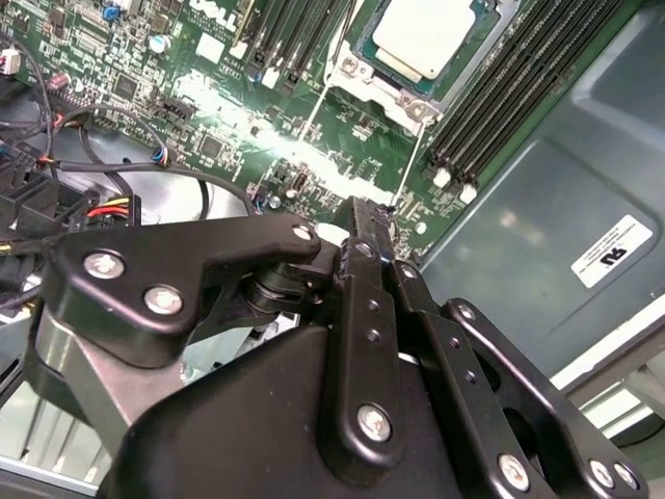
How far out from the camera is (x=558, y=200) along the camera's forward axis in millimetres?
202

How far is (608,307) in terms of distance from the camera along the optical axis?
151 millimetres

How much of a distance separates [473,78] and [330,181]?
0.338 ft

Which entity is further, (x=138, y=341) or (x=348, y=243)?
(x=348, y=243)

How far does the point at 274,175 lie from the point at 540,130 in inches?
6.46

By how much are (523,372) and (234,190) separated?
204 millimetres

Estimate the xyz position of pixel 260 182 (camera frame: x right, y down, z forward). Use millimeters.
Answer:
(-47, -43, 271)

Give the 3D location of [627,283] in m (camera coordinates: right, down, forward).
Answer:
(0.108, 0.013, 0.149)

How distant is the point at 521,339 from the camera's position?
0.594 ft

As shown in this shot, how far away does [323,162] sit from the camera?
26.2cm

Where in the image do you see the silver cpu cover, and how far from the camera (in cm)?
[387,93], 23.2 cm

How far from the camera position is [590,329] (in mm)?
153

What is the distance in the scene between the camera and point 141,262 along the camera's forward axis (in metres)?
0.075

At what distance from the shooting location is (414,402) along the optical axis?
3.25 inches

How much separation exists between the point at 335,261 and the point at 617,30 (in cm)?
21.3

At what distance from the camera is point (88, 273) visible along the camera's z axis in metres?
0.067

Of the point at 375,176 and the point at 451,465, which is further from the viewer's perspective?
the point at 375,176

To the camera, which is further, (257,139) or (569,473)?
(257,139)
